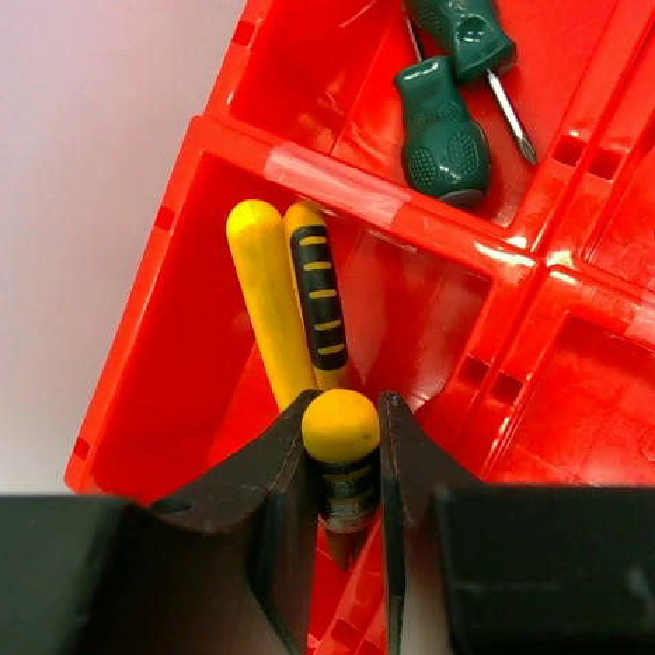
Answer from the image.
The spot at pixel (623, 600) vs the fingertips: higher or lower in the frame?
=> In the frame, the spot at pixel (623, 600) appears lower than the fingertips.
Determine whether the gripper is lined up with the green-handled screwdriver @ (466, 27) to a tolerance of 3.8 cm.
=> no
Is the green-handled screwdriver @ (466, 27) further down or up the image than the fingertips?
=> In the image, the green-handled screwdriver @ (466, 27) appears further up.
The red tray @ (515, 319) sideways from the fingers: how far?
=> Just about 4.3 cm right.
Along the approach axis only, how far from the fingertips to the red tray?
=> Around 1.3 cm to go.
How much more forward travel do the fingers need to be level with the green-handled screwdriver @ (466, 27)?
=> 13.6 cm ahead.
